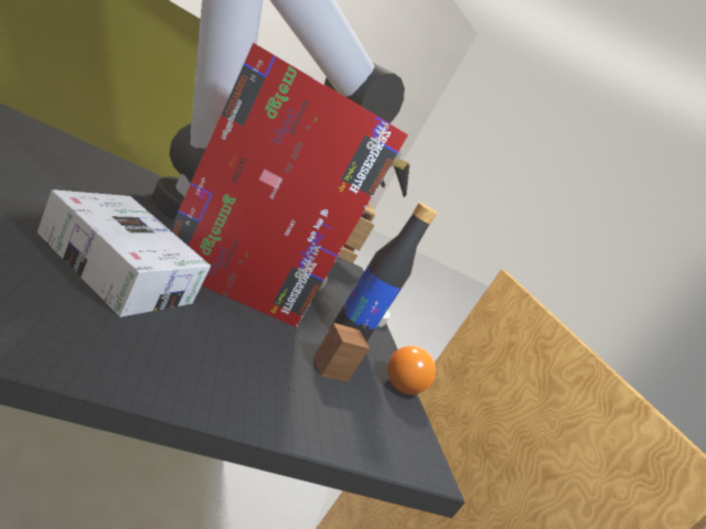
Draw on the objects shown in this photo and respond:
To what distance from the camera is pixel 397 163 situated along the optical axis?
3.312 feet

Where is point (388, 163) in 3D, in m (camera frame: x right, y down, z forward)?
(0.044, -0.125, 0.564)

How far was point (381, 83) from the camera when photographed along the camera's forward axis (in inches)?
32.17

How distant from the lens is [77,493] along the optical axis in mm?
1164

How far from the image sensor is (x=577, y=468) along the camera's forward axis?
74.7cm

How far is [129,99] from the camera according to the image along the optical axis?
40.17 inches

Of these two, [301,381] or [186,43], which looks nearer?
[301,381]

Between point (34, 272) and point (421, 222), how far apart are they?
452 millimetres

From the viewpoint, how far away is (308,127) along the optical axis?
541 millimetres

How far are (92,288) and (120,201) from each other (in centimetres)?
13.3

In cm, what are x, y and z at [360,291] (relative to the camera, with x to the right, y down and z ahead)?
(1.0, 3.9, 65.3)

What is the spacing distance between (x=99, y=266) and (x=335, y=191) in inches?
10.95

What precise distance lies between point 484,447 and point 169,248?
75.0 centimetres

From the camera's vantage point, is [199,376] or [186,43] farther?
[186,43]

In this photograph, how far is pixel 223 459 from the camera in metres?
0.416

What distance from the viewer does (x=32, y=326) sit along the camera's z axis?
1.314 ft

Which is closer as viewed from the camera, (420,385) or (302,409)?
(302,409)
